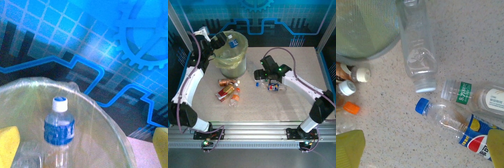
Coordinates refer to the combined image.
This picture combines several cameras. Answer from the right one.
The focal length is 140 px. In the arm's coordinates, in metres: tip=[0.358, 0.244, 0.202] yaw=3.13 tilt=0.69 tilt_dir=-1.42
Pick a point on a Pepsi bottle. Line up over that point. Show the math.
Pepsi bottle: at (451, 120)
Spot straight below the gripper: (438, 123)
Gap right in the picture: about 0.025 m
Gap up in the picture: about 0.005 m
Picture right, in the arm's axes = (cos(yaw), sin(yaw)) = (cos(3.13), sin(3.13)) = (-1.000, 0.012)
Picture up, in the arm's axes = (-sin(yaw), cos(yaw)) = (-0.012, -1.000)
Move = gap right * picture right + gap up * picture up = 0.025 * (-1.000, 0.012) + 0.005 * (-0.012, -1.000) = (-0.025, -0.005) m
New position = tip + move = (0.358, 0.244) + (-0.025, -0.005) = (0.333, 0.239) m
Length of the move = sqrt((-0.025)^2 + (-0.005)^2) = 0.025 m
Lined up already (within 0.02 m)? 0.025 >= 0.02, so no
